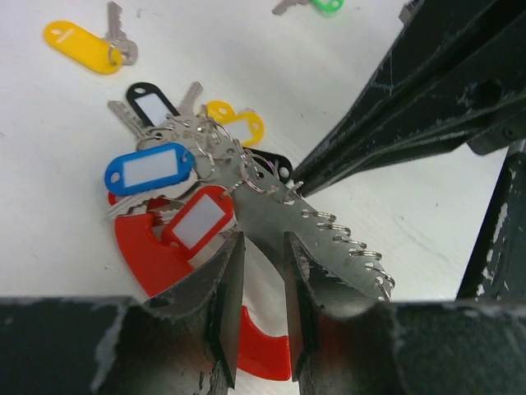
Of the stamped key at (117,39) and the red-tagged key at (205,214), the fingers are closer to the red-tagged key.
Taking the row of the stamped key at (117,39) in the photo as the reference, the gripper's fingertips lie below it.
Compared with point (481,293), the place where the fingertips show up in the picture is higher.
